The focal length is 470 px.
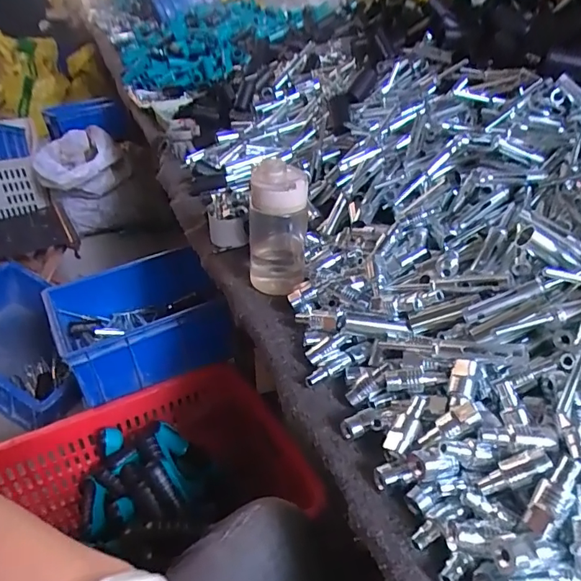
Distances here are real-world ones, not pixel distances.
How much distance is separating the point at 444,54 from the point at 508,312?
0.568 metres

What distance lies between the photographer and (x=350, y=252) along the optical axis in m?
0.600

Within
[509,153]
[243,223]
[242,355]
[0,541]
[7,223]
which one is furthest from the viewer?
[7,223]

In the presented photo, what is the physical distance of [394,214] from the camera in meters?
0.625

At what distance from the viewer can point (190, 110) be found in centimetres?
117.6

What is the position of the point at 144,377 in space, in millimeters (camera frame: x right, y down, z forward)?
(-285, 170, 921)

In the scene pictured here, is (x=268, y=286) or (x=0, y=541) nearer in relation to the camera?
(x=0, y=541)

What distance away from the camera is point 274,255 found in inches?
24.24

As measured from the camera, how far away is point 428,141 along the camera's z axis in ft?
2.266

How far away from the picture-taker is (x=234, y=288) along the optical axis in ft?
2.110

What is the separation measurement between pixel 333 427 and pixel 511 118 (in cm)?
45.2

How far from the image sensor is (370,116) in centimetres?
79.5

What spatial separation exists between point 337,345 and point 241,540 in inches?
8.64

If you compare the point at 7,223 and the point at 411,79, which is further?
the point at 7,223

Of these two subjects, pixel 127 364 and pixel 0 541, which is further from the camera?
pixel 127 364

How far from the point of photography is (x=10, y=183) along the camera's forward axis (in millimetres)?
2041

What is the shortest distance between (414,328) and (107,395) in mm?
647

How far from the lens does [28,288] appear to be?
56.03 inches

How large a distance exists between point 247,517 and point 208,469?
0.425 m

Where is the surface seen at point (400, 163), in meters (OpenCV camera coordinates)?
(0.158, -0.184, 0.679)

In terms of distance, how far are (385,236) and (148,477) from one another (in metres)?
0.510

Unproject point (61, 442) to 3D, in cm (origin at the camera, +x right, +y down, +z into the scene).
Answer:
(-40.3, 26.8, 82.7)

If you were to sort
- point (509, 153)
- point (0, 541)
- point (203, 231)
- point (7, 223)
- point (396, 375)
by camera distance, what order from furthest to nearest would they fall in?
point (7, 223) → point (203, 231) → point (509, 153) → point (396, 375) → point (0, 541)
